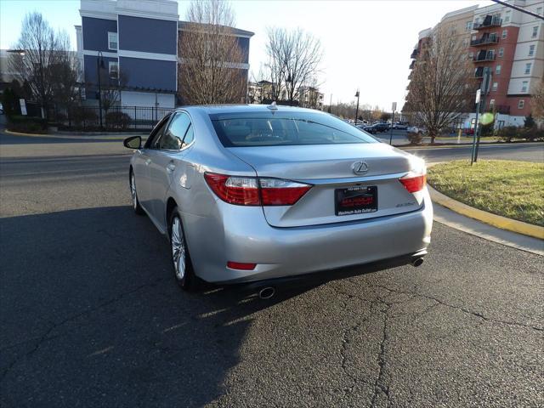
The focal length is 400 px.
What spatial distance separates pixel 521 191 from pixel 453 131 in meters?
44.6

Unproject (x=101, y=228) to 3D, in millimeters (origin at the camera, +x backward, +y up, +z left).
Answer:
(-5457, -330, 2325)

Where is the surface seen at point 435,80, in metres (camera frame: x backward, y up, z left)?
(-26.75, 8.27, -10.94)

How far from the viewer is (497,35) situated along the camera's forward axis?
6531 cm

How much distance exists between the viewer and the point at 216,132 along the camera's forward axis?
3.38 meters

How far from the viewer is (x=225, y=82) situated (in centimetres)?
2164

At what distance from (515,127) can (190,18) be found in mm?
33989

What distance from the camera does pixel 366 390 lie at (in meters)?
2.33

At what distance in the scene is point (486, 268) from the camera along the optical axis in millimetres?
4199

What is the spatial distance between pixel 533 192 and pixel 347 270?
5.94 meters

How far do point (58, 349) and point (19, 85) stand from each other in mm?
45606

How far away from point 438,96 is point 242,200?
2771 cm

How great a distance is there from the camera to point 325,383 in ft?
7.83

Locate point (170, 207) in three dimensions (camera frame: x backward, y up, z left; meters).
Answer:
(-3.79, -0.04, 0.96)

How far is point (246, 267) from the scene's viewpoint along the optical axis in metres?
2.69

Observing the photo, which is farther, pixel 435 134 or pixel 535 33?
pixel 535 33

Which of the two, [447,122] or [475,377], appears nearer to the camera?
[475,377]

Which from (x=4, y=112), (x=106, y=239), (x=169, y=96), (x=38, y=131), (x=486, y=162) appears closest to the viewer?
(x=106, y=239)

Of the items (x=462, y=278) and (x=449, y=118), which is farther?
(x=449, y=118)

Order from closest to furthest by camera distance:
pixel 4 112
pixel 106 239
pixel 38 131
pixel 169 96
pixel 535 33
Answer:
pixel 106 239
pixel 38 131
pixel 4 112
pixel 169 96
pixel 535 33

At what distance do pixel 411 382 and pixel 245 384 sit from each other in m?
1.00

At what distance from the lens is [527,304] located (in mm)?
3391

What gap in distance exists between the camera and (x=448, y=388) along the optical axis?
92.5 inches
